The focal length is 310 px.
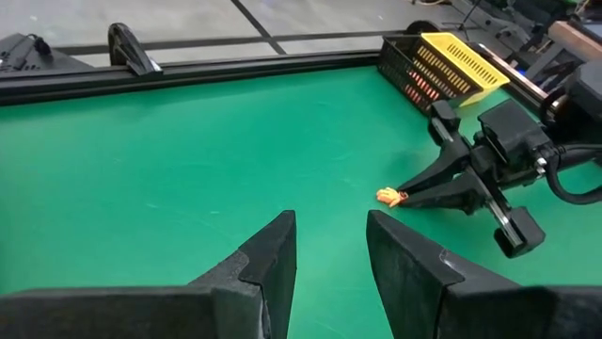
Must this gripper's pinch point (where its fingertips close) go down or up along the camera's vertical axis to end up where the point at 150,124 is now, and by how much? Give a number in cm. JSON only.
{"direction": "up", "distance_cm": 6.4}

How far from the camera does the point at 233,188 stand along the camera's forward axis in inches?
10.91

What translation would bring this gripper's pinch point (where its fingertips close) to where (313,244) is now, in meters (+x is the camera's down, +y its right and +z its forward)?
(0.045, -0.002, 0.161)

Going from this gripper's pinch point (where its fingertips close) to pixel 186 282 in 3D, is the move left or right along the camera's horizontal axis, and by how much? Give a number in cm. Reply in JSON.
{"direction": "left", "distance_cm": 9.4}

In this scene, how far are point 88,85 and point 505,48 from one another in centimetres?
400.0

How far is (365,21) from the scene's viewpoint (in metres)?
2.63

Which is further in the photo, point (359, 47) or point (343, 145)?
point (359, 47)

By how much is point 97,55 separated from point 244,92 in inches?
55.59

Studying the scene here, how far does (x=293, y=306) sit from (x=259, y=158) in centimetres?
14.5

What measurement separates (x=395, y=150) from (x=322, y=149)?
0.11 metres

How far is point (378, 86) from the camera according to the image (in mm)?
480

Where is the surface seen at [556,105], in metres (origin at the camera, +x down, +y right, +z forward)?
(-0.063, 0.240, 0.287)

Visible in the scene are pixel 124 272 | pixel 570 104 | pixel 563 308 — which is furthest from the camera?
pixel 570 104

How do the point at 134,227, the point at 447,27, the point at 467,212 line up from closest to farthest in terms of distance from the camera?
the point at 134,227 < the point at 467,212 < the point at 447,27

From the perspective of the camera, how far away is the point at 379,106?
44.4cm

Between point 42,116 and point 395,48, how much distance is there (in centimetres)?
44.2

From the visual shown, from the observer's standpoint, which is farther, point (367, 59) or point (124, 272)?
point (367, 59)

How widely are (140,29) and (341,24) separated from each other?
1.49 meters

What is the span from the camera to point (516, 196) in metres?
0.42

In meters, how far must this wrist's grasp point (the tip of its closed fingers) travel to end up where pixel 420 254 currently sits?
0.04

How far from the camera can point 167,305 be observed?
0.116ft

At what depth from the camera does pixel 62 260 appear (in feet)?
0.65

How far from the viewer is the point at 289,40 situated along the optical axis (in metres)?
2.00

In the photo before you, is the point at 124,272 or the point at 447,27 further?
the point at 447,27

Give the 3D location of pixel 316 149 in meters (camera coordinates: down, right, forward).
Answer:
(-0.026, 0.014, 0.345)

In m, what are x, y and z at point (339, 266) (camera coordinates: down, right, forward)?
(0.082, 0.031, 0.265)

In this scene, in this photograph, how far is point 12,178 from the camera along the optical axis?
0.722 feet
